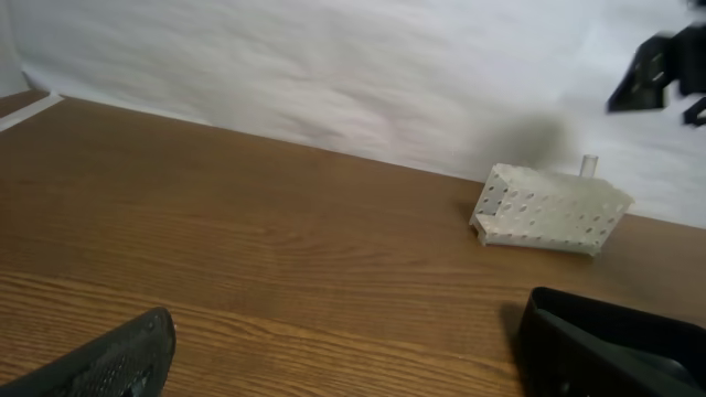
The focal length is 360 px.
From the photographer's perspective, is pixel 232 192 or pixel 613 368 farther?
pixel 232 192

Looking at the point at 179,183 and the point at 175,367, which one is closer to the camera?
the point at 175,367

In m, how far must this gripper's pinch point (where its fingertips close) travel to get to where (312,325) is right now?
0.23

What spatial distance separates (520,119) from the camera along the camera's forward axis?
585mm

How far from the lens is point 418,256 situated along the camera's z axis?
0.42 meters

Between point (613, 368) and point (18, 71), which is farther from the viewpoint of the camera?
point (18, 71)

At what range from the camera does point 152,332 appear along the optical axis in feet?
0.29

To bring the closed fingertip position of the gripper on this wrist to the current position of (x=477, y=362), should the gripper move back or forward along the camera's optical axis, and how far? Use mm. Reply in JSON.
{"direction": "forward", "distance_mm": 211}

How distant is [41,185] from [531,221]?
0.59 m

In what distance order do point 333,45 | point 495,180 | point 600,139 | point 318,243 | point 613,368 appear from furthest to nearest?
point 600,139, point 333,45, point 495,180, point 318,243, point 613,368

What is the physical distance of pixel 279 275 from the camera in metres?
0.35

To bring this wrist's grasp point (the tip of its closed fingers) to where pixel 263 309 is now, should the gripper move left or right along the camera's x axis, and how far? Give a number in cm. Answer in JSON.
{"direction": "left", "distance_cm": 7.3}

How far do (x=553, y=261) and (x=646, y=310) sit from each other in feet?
0.35

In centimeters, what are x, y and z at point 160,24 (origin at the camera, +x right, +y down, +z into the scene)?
(-29.0, -27.4, 55.6)

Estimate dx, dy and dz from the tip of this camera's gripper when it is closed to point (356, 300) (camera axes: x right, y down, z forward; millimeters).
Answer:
(11, 62, 248)

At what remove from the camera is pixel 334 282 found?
0.36 m

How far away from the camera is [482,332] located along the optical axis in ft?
1.11

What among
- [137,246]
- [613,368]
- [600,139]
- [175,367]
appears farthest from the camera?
[600,139]

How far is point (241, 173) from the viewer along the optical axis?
509 millimetres

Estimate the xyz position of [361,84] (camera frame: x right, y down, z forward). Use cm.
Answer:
(2.6, -18.6, 57.6)

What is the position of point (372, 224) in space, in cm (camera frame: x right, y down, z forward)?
(3.5, 3.2, 46.2)

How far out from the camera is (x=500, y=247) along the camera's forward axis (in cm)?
47.1

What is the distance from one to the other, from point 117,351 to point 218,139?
55.8 cm

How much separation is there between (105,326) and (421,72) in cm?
51.3

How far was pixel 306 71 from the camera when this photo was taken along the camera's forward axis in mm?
572

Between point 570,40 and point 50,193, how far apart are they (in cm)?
71.1

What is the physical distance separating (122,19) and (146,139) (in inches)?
7.75
